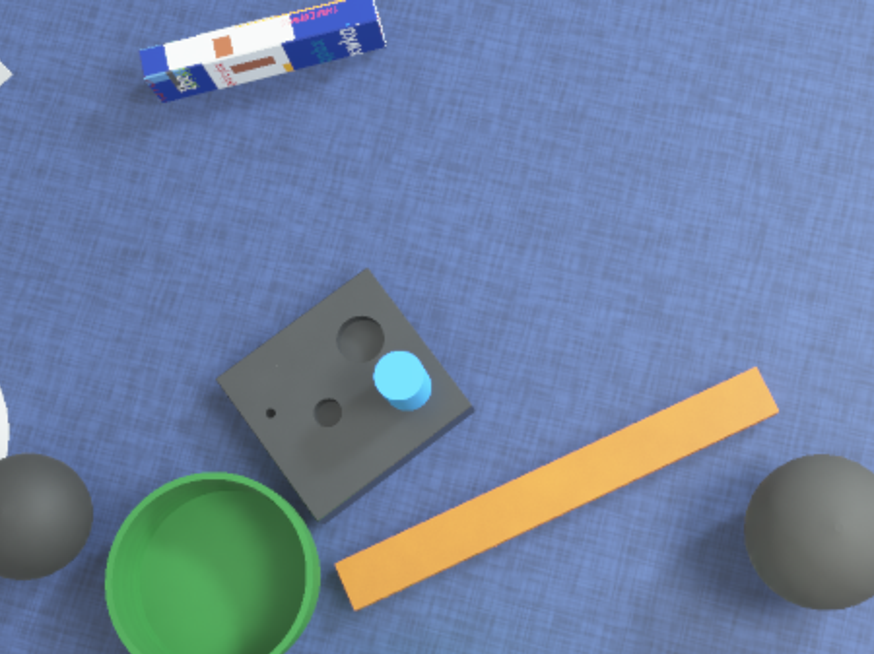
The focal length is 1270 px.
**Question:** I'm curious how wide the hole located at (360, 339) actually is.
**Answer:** 0.9 inches

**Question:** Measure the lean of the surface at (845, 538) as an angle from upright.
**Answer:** 81°

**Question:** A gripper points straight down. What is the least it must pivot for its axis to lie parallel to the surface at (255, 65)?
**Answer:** 0°

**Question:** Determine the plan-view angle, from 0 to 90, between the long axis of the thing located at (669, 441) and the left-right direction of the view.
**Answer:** 24°

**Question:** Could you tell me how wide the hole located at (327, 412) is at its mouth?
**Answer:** 0.5 inches

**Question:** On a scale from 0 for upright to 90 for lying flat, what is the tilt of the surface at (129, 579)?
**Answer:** 6°

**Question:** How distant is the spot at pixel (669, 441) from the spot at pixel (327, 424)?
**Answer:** 6.2 inches

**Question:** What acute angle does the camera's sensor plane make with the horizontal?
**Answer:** 14°

